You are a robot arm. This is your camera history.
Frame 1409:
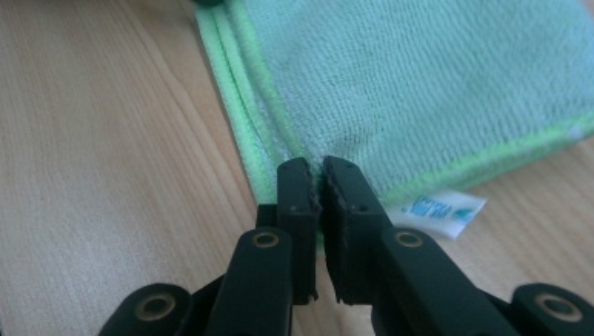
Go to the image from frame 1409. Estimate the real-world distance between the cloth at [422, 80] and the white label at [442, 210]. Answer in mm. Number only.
47
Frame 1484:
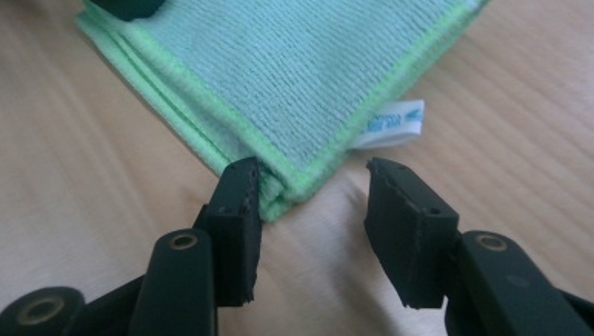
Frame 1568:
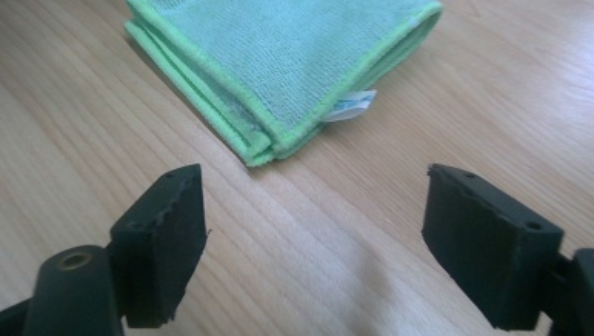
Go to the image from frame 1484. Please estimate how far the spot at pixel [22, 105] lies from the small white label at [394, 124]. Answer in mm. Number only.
140
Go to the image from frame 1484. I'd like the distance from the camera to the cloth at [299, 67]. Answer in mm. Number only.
120
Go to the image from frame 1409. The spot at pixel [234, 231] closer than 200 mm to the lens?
Yes
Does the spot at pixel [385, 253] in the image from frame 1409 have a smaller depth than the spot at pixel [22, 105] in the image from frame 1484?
Yes
